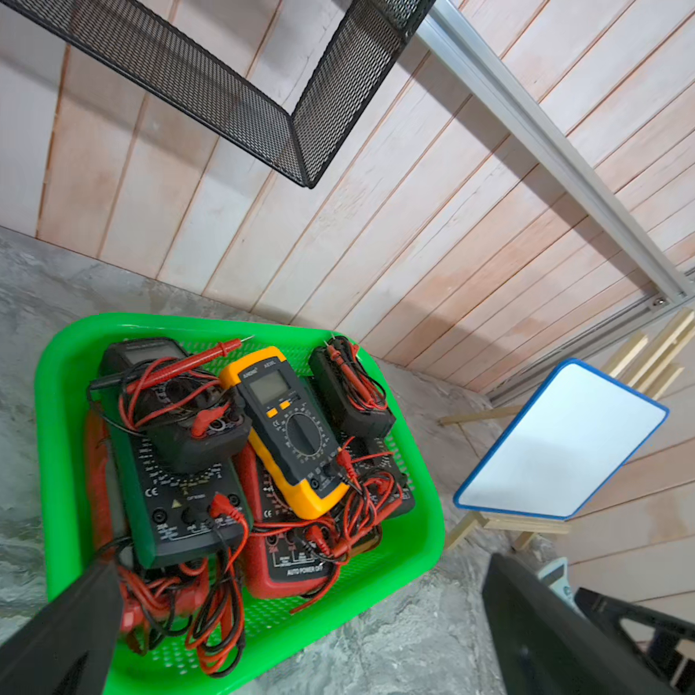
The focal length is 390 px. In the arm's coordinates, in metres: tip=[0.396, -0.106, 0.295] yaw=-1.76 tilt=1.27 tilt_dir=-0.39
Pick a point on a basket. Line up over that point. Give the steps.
Basket: pixel (163, 672)
Spot straight below the gripper: (83, 679)
Gap right in the picture ≈ 0.034 m
Gap up in the picture ≈ 0.000 m
Picture right, in the arm's axes = (cos(yaw), sin(yaw)) = (cos(-1.76), sin(-1.76)) = (-0.188, -0.982)
Picture up, in the arm's axes = (-sin(yaw), cos(yaw)) = (0.982, -0.188)
Move = gap right × picture right + gap up × picture up = 0.034 × (-0.188, -0.982) + 0.000 × (0.982, -0.188) = (-0.006, -0.033) m
Goal = tip + move = (0.396, -0.106) + (-0.006, -0.033) = (0.390, -0.139) m
Length of the move = √((-0.006)² + (-0.033)²) = 0.034 m
Lined up to begin with (within 0.02 m)? 0.034 ≥ 0.02, so no
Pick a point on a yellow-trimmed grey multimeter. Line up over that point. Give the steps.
Yellow-trimmed grey multimeter: pixel (295, 442)
Spot straight below the gripper: (83, 679)
Gap right in the picture ≈ 0.091 m
Gap up in the picture ≈ 0.141 m
Picture right, in the arm's axes = (cos(yaw), sin(yaw)) = (cos(-1.76), sin(-1.76)) = (-0.188, -0.982)
Picture up, in the arm's axes = (-sin(yaw), cos(yaw)) = (0.982, -0.188)
Move = gap right × picture right + gap up × picture up = 0.091 × (-0.188, -0.982) + 0.141 × (0.982, -0.188) = (0.121, -0.116) m
Goal = tip + move = (0.396, -0.106) + (0.121, -0.116) = (0.517, -0.222) m
Length of the move = √(0.121² + (-0.116)²) = 0.168 m
Lined up to begin with (within 0.02 m)? 0.168 ≥ 0.02, so no
